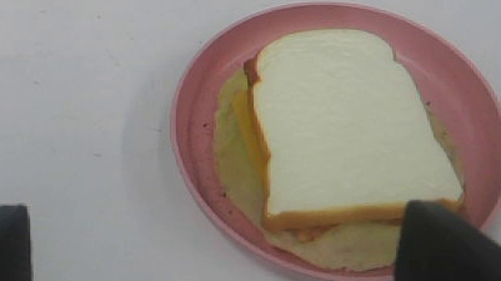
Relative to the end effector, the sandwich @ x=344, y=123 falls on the right.
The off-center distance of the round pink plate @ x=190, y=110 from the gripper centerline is 0.9 centimetres left.
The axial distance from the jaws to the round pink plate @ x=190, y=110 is 28.6 centimetres.
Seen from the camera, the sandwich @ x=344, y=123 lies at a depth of 36.3 centimetres.
